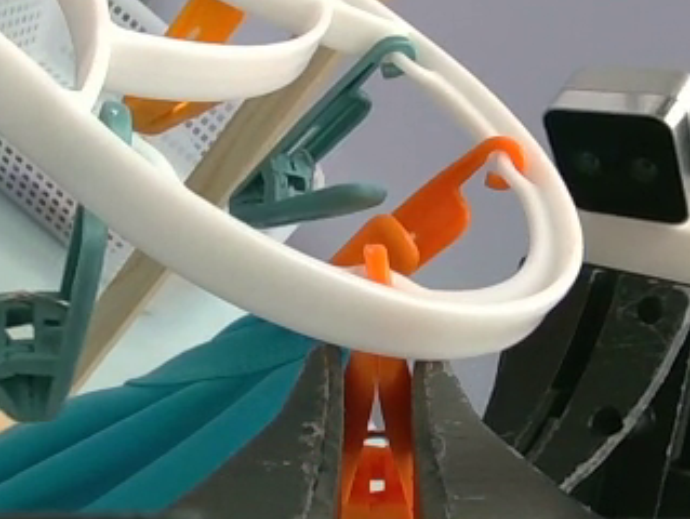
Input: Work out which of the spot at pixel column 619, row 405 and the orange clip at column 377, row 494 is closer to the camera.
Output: the orange clip at column 377, row 494
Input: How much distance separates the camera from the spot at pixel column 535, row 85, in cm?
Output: 78.0 cm
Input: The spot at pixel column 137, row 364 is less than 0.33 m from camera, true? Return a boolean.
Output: false
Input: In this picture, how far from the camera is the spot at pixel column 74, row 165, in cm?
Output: 11.3 cm
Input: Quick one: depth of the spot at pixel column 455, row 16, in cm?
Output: 80.8 cm
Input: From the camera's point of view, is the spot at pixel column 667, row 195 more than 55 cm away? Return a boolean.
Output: false
